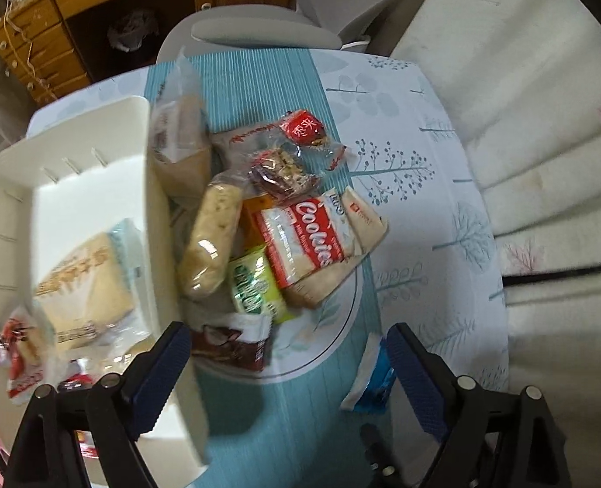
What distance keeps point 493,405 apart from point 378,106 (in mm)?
364

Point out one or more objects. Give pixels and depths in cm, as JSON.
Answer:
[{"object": "chocolate-brown wrapper", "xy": [231, 346], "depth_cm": 21.4}, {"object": "white tray", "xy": [69, 163], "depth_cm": 20.5}]

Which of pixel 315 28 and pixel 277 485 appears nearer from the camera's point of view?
pixel 277 485

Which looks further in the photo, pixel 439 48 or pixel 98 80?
pixel 98 80

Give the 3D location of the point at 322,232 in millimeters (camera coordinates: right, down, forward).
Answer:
(20, -10, 239)

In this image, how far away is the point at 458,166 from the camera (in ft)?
1.108

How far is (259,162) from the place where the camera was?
224mm

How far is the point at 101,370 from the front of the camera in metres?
0.167

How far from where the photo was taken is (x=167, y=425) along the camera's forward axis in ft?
0.651

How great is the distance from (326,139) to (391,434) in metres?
0.335

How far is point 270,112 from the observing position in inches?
11.41

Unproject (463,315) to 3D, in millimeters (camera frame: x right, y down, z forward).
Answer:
(210, 89, 290)

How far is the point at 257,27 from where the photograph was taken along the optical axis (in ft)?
0.985

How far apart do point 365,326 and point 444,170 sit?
0.787 feet

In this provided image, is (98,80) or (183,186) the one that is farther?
(98,80)

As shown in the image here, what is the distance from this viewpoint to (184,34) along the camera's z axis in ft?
1.762

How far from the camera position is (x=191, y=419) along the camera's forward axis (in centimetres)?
15.0

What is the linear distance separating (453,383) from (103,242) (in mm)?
270
